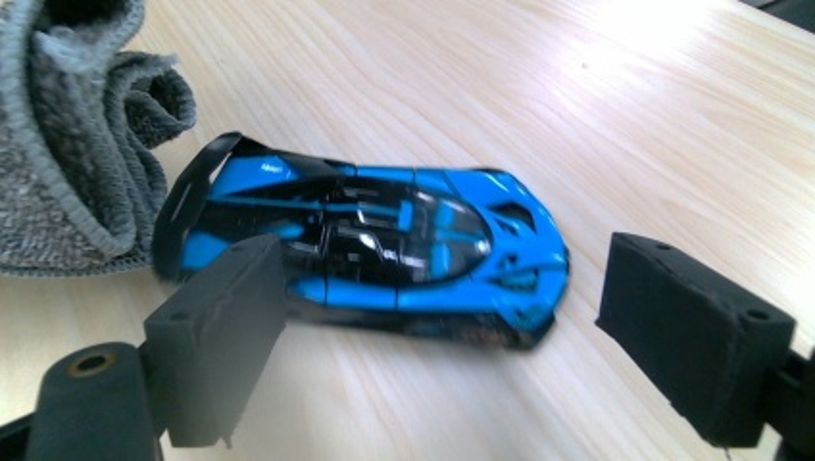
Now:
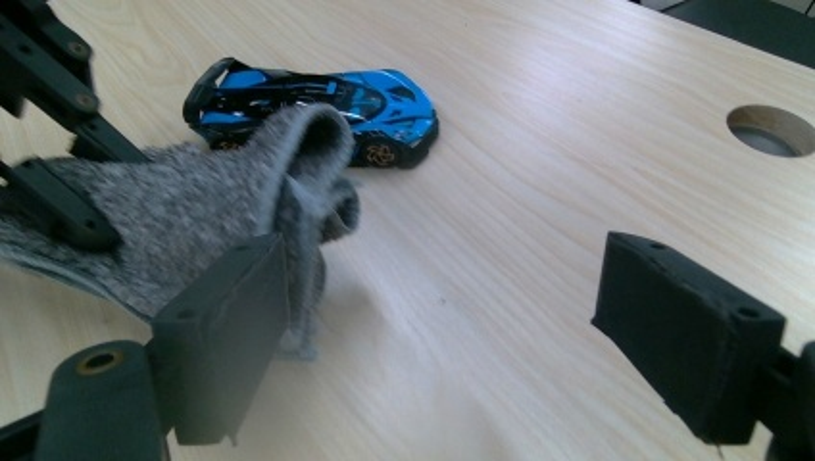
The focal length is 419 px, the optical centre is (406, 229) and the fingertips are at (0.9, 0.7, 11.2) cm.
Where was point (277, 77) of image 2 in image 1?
[312, 176]
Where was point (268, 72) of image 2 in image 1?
[297, 160]
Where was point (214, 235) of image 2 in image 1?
out of view
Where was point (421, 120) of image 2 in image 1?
[553, 271]
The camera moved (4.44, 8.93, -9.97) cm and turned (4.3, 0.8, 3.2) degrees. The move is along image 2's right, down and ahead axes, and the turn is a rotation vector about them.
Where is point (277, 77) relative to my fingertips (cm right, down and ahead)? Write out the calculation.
In image 1: (312, 176)
Lens distortion: small
With the camera's turn undone = (312, 176) rotated by (-4.3, -0.8, -3.2) degrees = (305, 213)
Parallax in y = 213 - 77 = 136 px
Pixels from centre = 213 - 229 = -16 px
Depth = (focal length * move down - pixels from centre * move ahead) / parallax = (419 * 8.93 - (-16) * (-9.97)) / 136 = (3741.67 - 159.52) / 136 = 3582.15 / 136 = 26.3 cm
Right of the camera = (x - centre x) * depth / focal length = (277 - 406) * 26.3 / 419 = -8.1 cm
Down from the camera = (y - centre y) * depth / focal length = (77 - 229) * 26.3 / 419 = -9.5 cm
Offset = (right, down, depth) - fingertips = (-8.1, -9.5, 26.3) - (0.9, 0.7, 11.2) = (-9.0, -10.2, 15.1) cm
If I closed now, would that point be between the fingertips? no
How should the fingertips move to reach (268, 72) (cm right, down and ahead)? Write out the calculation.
In image 1: (297, 160)
Lens distortion: small
With the camera's turn undone = (297, 160) rotated by (-4.3, -0.8, -3.2) degrees = (289, 198)
Parallax in y = 198 - 72 = 126 px
Pixels from centre = 198 - 229 = -31 px
Depth = (focal length * move down - pixels from centre * move ahead) / parallax = (419 * 8.93 - (-31) * (-9.97)) / 126 = (3741.67 - 309.07) / 126 = 3432.6 / 126 = 27.2 cm
Right of the camera ≈ -9.1 cm
Down from the camera ≈ -10.3 cm
Offset = (right, down, depth) - fingertips = (-9.1, -10.3, 27.2) - (0.9, 0.7, 11.2) = (-10.0, -11.0, 16.0) cm
If I closed now, would that point be between the fingertips? no
